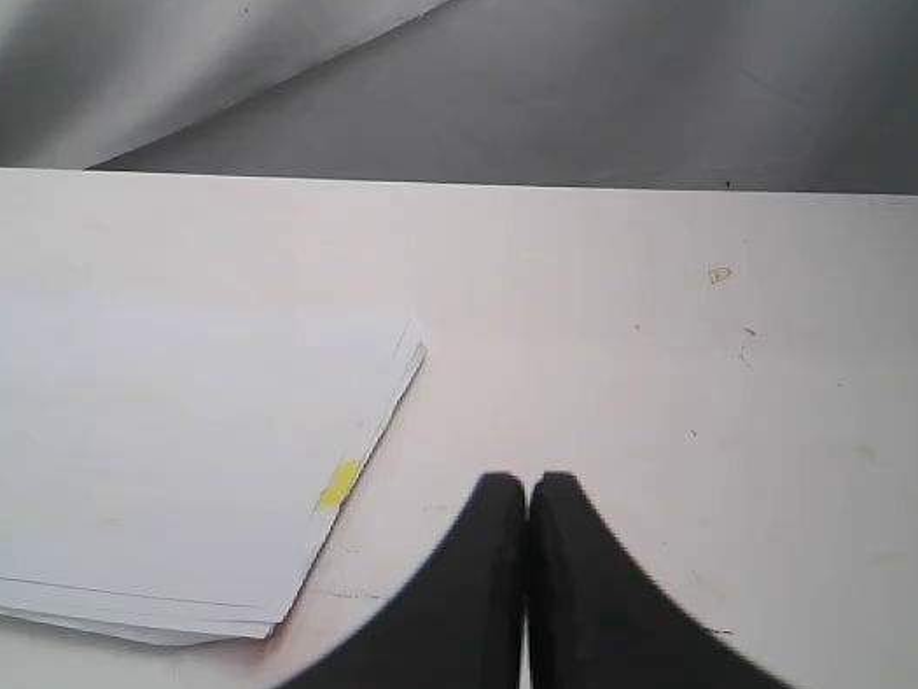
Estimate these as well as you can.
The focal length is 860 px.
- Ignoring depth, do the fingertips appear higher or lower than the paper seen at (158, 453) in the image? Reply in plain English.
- In the image, the fingertips appear lower than the paper seen at (158, 453).
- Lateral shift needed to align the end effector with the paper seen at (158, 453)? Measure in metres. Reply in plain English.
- Lining my fingers up with the paper seen at (158, 453) takes a sideways move of 0.166 metres to the left.
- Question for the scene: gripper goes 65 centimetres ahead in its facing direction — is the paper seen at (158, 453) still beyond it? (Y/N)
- N
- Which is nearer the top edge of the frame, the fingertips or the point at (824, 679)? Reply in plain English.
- The fingertips are closer to the top edge than the point at (824, 679).
